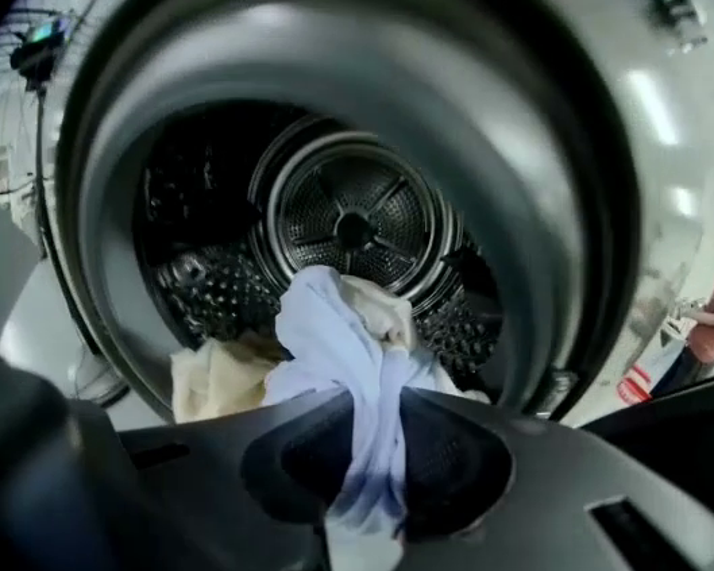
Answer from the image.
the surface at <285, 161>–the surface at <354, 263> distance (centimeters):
32.3
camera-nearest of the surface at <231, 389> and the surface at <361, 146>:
surface at <231, 389>
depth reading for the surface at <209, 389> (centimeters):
21.0
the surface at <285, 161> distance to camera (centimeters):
45.6
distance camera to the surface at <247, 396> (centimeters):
21.3
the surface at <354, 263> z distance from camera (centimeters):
57.4
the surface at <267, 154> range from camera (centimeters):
43.5
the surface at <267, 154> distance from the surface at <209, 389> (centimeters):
49.7
